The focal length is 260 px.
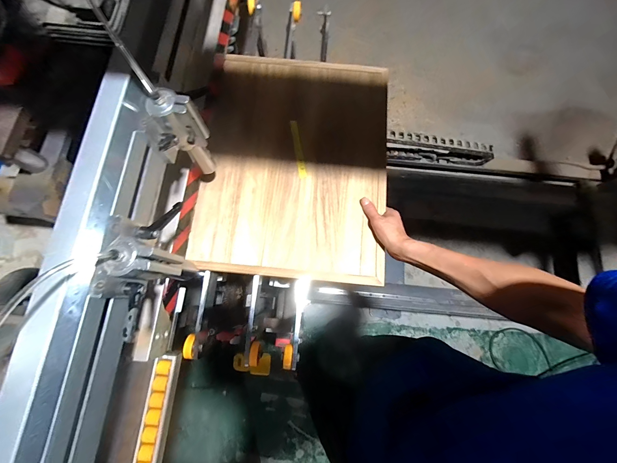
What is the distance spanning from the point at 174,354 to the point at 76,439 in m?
0.232

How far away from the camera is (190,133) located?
1.363 feet

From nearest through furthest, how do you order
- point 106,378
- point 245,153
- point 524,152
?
point 106,378 → point 245,153 → point 524,152

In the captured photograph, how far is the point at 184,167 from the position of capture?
0.534 metres

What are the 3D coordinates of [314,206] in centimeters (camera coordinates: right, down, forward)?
(1.3, -5.6, 58.6)

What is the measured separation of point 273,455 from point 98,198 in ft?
4.654

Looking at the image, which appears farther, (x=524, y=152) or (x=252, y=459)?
(x=524, y=152)

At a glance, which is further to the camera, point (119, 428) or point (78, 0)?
point (78, 0)

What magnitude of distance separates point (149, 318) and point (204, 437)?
1202 mm

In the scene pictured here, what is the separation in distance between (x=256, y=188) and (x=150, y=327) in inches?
13.19

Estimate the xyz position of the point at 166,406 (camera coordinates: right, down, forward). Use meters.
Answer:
(-0.274, 0.339, 0.514)

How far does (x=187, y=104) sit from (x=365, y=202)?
14.90 inches

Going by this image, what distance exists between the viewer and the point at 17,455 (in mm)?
258

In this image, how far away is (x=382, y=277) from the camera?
0.552 metres

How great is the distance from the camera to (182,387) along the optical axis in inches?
49.12

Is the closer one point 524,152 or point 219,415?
point 219,415

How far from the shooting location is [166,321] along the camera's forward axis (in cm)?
48.6

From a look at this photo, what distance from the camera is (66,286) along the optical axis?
299 mm

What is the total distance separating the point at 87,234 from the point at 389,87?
2111 mm

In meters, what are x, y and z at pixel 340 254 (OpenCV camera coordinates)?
(0.068, 0.048, 0.559)

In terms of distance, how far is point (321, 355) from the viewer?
136.4 cm

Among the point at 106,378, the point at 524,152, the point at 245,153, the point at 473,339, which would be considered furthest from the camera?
the point at 524,152

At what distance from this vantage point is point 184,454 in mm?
1223
